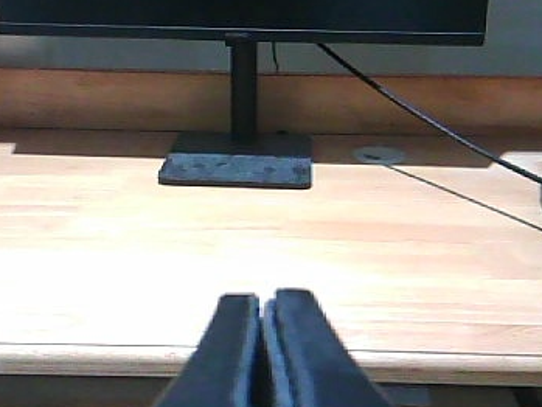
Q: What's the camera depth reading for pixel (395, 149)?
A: 979 millimetres.
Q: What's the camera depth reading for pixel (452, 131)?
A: 1037 millimetres.
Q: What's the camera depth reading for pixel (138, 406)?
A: 596 millimetres.
